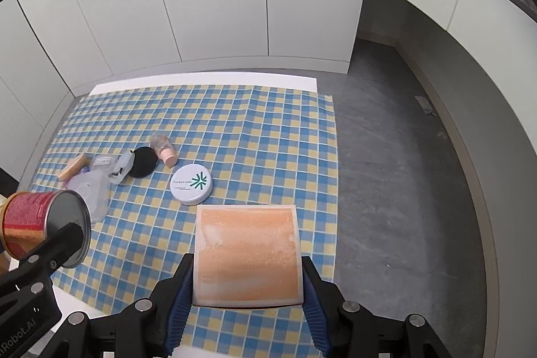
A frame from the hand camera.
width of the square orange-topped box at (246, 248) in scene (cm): 4.9
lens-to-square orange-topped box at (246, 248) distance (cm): 10.6
